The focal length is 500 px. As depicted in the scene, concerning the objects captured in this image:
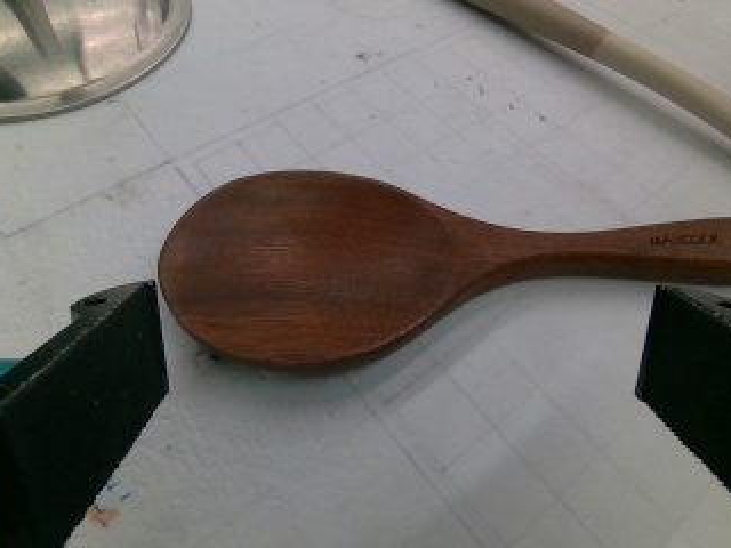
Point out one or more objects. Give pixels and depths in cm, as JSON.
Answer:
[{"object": "rice spoon", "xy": [416, 266], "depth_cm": 15.8}]

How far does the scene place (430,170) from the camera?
7.83 inches

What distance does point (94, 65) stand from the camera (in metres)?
0.216

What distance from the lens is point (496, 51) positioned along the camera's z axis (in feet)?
0.811

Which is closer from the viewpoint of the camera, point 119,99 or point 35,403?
point 35,403

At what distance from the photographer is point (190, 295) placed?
0.473 feet

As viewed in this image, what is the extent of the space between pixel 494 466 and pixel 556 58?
0.665 ft

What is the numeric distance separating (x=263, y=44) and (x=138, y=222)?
0.384 feet

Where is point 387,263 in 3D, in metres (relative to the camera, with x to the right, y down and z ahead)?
(0.007, -0.003, 0.158)

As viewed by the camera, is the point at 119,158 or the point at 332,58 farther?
the point at 332,58

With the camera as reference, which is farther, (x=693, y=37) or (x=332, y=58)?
(x=693, y=37)

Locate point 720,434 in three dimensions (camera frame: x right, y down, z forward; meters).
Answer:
(0.054, 0.025, 0.077)

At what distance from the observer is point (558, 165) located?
205mm

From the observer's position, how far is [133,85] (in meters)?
0.215

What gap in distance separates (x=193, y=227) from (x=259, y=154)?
0.053 meters

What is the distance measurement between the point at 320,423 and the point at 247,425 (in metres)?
0.021

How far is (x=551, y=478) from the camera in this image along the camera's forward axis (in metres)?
0.137

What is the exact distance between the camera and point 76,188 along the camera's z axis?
18.1 cm
